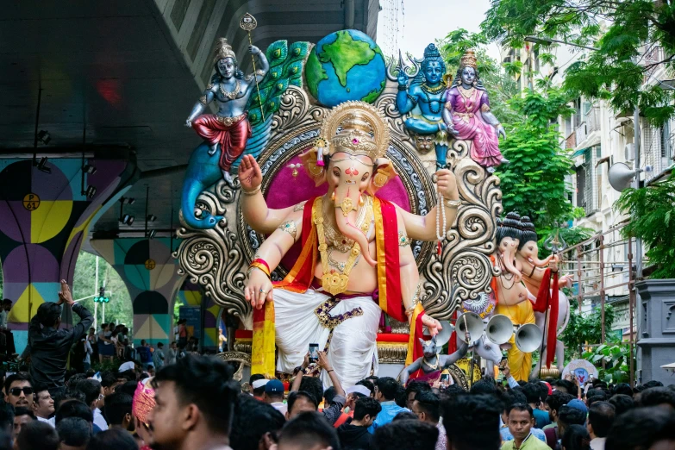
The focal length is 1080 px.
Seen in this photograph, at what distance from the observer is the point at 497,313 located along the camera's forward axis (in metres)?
15.3

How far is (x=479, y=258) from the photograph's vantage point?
1327 cm

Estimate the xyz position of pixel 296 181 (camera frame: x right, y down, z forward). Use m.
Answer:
(-0.53, -0.55, 13.69)

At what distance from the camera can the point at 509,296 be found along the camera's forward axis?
1538 cm

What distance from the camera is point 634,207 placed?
15109mm

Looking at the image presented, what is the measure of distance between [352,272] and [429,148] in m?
2.00

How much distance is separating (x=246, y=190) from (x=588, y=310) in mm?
23781

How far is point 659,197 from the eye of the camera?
590 inches

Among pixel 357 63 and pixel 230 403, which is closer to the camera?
pixel 230 403

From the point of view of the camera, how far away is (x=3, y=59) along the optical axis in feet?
46.6

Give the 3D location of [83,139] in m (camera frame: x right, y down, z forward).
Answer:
(-4.41, -1.49, 18.66)

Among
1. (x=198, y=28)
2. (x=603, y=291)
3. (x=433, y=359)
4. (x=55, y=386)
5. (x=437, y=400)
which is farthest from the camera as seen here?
(x=603, y=291)

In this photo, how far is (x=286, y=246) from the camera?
12.9m

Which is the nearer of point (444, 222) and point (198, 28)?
point (444, 222)

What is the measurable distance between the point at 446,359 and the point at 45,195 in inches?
367

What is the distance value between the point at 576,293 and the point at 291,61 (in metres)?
20.3

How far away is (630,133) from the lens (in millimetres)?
28422

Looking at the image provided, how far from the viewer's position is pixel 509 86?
122ft

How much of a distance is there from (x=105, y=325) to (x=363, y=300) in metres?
13.6

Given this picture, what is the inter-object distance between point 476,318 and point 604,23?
21104mm

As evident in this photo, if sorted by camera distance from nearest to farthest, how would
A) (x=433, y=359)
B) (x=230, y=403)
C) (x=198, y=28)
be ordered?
(x=230, y=403)
(x=433, y=359)
(x=198, y=28)

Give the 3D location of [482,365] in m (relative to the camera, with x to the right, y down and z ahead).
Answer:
(2.08, 2.02, 15.41)
